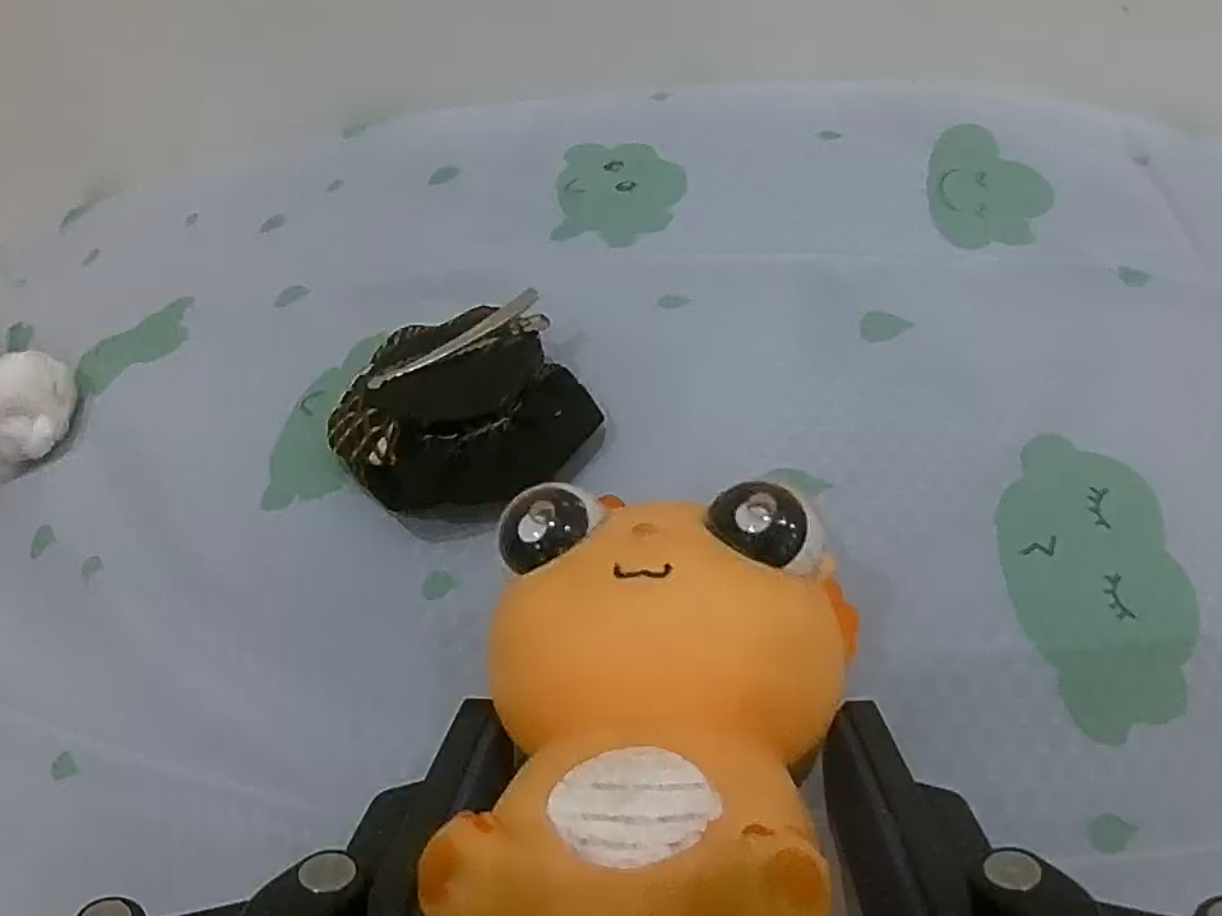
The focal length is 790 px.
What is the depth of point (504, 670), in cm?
9.7
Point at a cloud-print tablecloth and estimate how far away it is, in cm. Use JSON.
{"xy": [930, 370], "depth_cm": 18.0}
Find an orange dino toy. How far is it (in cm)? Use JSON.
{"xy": [662, 676], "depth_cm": 8.9}
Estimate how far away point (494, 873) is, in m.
0.07
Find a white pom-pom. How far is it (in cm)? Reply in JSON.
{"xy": [24, 411], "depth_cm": 18.9}
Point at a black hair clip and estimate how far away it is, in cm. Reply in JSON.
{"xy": [471, 421], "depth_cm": 16.1}
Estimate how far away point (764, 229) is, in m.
0.23
